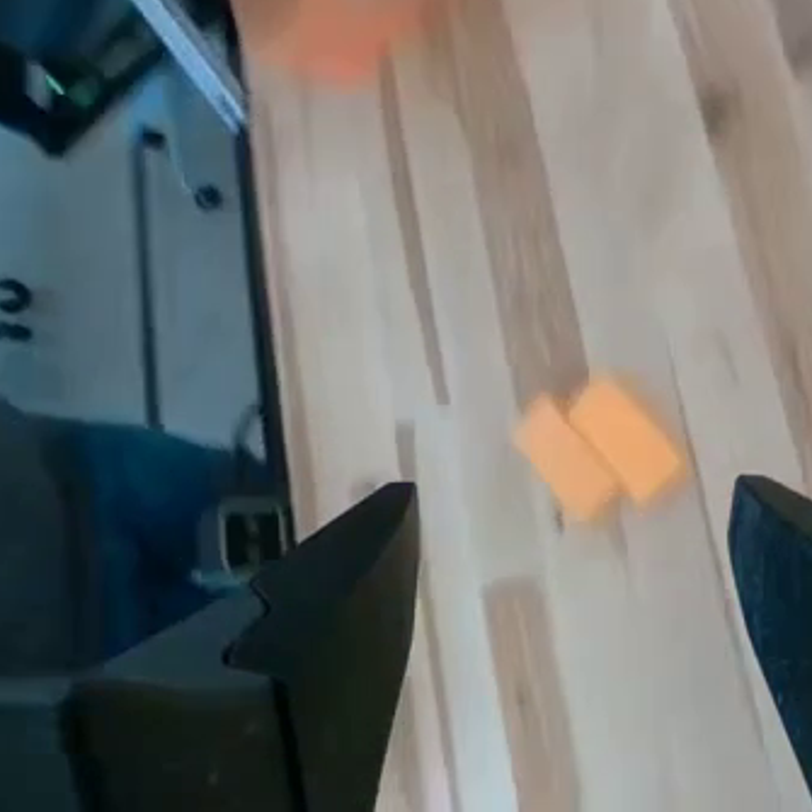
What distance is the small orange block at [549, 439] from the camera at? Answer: approximately 38.7 centimetres
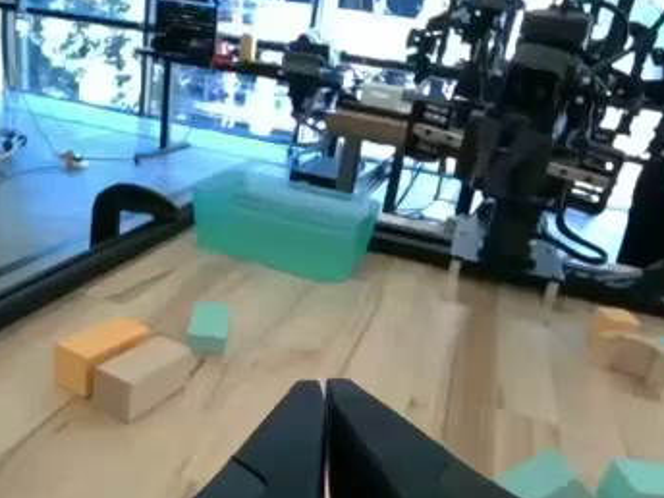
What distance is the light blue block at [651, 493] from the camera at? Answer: approximately 34.0 centimetres
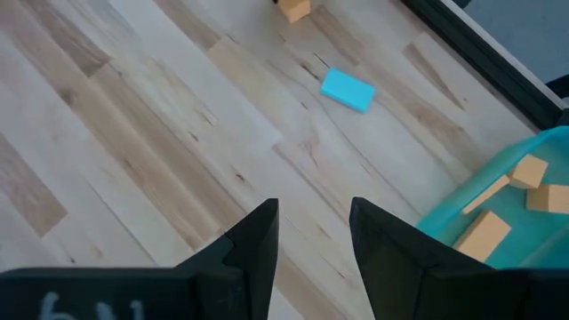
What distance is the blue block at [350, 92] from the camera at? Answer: approximately 34.5 centimetres
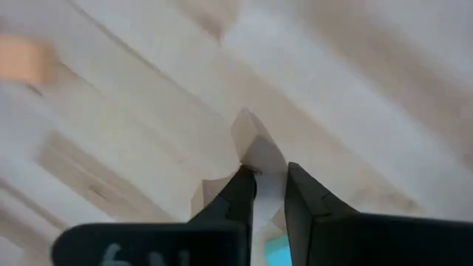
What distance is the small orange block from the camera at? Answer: approximately 17.5 centimetres
